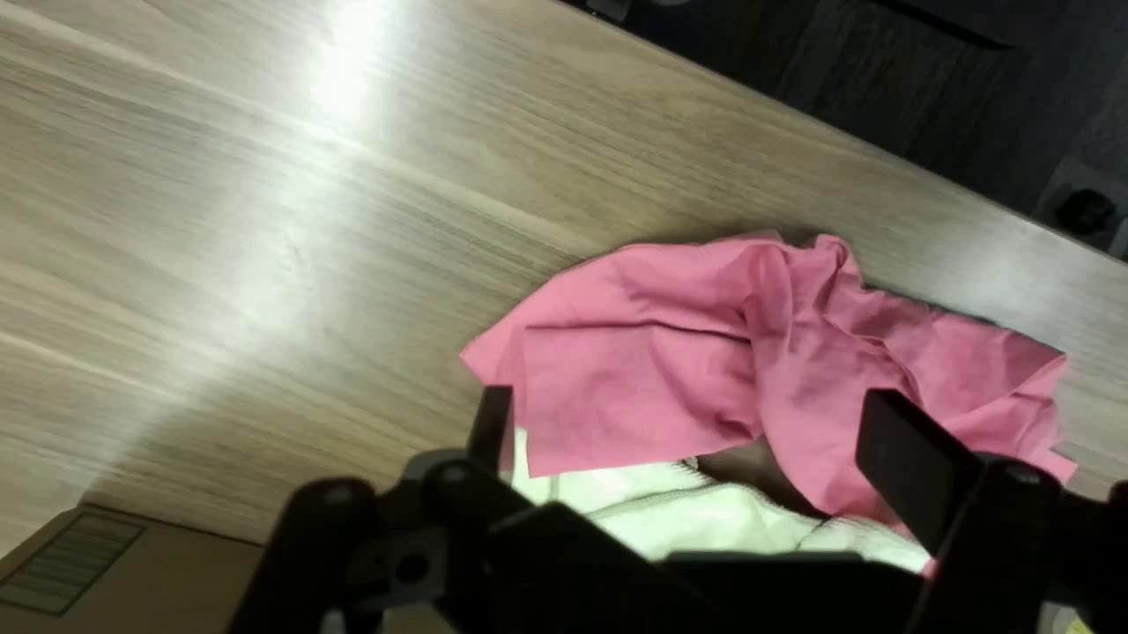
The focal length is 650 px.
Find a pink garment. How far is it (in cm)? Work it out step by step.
Pixel: (683, 349)
Endpoints: (488, 330), (1053, 403)
Size in pixels = √((1053 - 488)² + (403 - 330)²) = 570 px
True size ≈ 34.5 cm
Depth = focal length · true size / size in pixels = 650 · 34.5 / 570 = 39.3 cm
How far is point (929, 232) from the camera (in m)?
0.37
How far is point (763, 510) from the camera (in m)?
0.40
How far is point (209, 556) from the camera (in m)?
0.39
